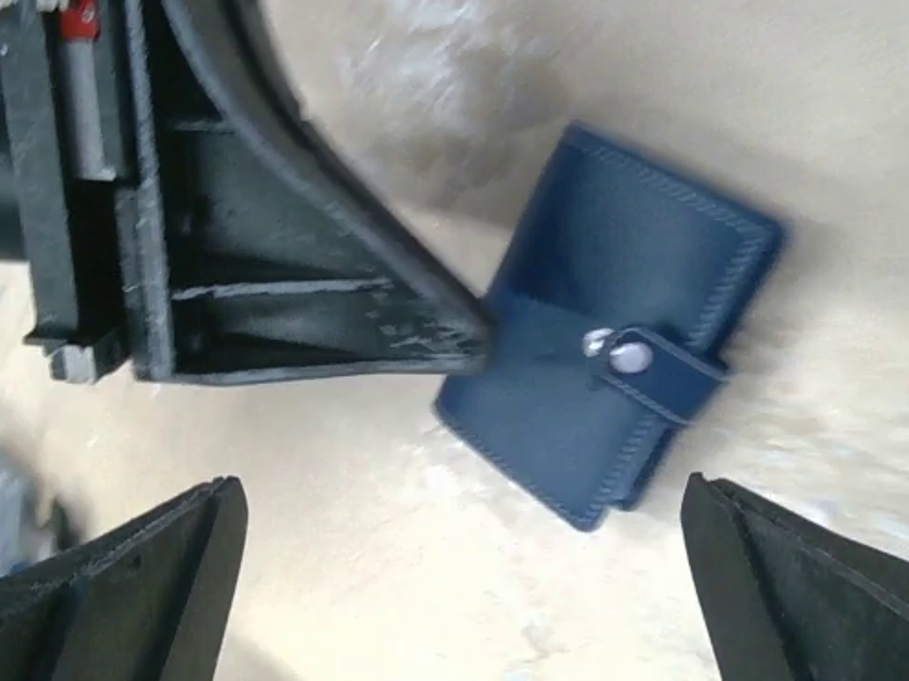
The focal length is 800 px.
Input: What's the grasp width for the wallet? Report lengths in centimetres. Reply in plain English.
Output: About 7.7 cm.
